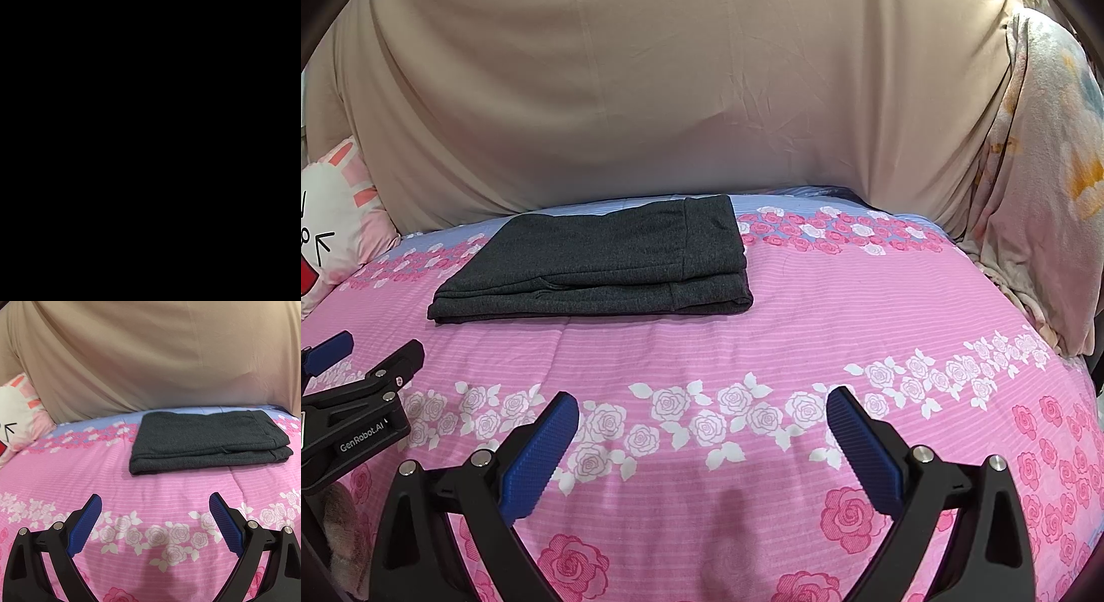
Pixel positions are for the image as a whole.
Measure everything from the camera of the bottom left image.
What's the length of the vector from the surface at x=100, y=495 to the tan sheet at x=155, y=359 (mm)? My estimate is 351 mm.
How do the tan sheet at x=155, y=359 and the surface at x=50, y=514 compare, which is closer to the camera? The nearer one is the surface at x=50, y=514.
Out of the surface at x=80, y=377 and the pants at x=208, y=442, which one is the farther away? The surface at x=80, y=377 is further away.
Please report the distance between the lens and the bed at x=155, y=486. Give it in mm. The depth is 213 mm.
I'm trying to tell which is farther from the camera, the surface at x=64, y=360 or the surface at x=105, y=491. Looks like the surface at x=64, y=360.
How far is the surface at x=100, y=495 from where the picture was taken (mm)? Estimated at 208 mm.
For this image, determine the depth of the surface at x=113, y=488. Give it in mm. Depth: 218 mm.
